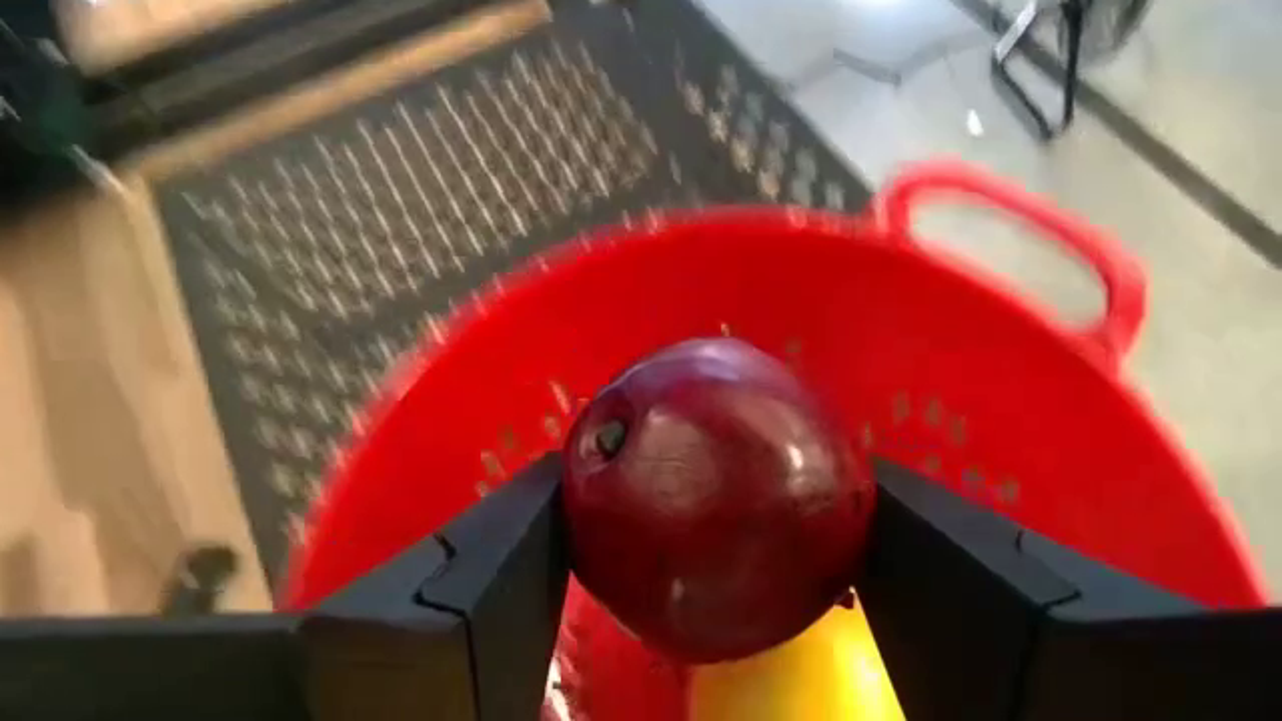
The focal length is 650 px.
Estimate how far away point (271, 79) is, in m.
0.43
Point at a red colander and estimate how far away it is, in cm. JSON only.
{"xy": [1004, 433], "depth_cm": 13.4}
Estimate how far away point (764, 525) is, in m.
0.08
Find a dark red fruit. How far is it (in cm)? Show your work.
Position in the image: (716, 497)
Edge pixels: (615, 377), (808, 625)
Size in the image = sqrt((808 - 615)^2 + (625 - 377)^2) = 314 px
Real size: about 4.4 cm
Distance = focal length * real size / size in the image = 650 * 4.4 / 314 = 9.1 cm
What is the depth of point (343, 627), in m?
0.04
